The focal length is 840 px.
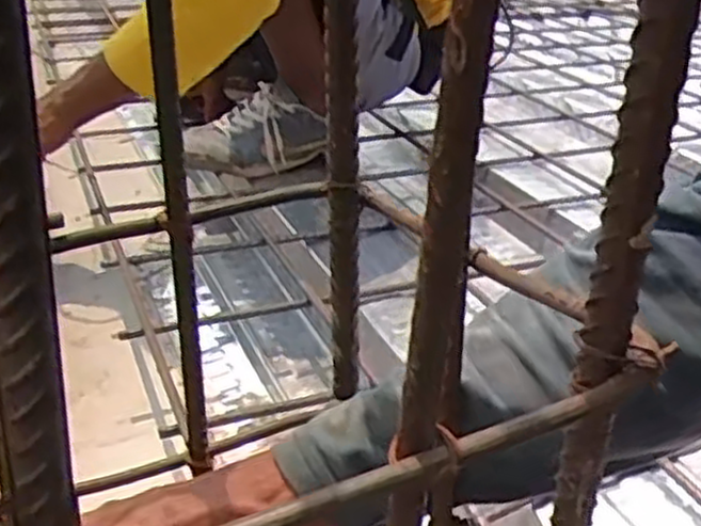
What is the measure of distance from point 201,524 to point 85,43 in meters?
1.712

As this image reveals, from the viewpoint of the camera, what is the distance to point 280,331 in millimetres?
879

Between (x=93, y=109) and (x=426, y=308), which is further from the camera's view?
(x=93, y=109)

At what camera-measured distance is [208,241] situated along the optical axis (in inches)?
43.52

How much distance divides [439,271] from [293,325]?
707 mm

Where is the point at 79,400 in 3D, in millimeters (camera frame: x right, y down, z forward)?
(-246, 125, 771)

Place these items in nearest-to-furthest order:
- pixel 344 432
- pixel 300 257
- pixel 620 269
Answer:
1. pixel 620 269
2. pixel 344 432
3. pixel 300 257

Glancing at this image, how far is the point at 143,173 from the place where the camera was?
3.831 feet

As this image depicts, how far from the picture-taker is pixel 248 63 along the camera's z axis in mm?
1258

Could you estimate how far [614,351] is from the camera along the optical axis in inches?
8.85

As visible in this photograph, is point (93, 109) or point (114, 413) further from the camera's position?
point (93, 109)

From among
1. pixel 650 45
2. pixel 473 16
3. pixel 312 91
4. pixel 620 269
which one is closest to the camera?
pixel 473 16

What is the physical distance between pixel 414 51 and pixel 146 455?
2.067 feet

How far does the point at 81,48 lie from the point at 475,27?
183.1 centimetres

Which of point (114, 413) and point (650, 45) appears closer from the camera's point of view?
point (650, 45)

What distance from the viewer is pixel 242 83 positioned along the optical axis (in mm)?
1291

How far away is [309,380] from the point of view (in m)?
0.796

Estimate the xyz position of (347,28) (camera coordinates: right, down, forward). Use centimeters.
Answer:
(-0.1, -9.4, 33.7)

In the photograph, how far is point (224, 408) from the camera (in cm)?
77.3

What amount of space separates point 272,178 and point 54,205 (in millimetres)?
282

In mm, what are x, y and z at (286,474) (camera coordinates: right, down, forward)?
(-28, 92, 367)

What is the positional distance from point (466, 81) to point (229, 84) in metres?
1.165

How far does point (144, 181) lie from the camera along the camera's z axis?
119.4cm
